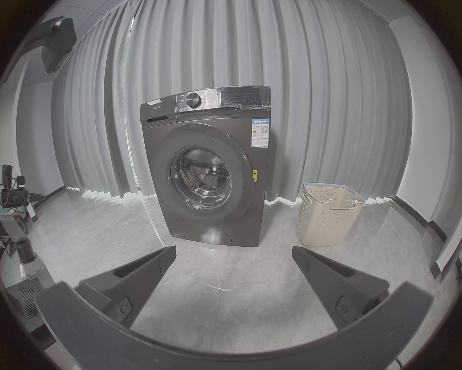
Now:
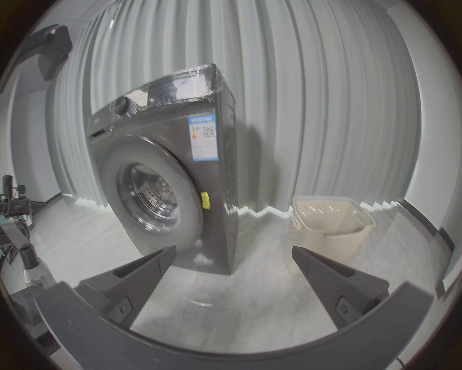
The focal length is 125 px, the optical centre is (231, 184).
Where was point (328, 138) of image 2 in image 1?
[329, 140]
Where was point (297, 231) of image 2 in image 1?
[309, 206]
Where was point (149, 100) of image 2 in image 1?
[223, 101]
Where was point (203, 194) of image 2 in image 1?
[254, 171]
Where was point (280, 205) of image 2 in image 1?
[288, 195]
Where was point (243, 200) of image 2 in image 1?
hidden
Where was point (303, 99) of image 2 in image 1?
[310, 108]
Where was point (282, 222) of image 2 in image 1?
[291, 209]
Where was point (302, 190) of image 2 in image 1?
[307, 182]
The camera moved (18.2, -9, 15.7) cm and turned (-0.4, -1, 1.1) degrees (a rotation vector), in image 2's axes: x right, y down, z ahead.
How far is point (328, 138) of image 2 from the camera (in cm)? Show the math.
Match in image 1: (329, 140)
Lens distortion: too large to triangulate
Estimated depth ≈ 72.4 cm
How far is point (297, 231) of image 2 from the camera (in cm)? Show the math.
Match in image 1: (309, 206)
Lens distortion: too large to triangulate
Estimated depth ≈ 47.1 cm
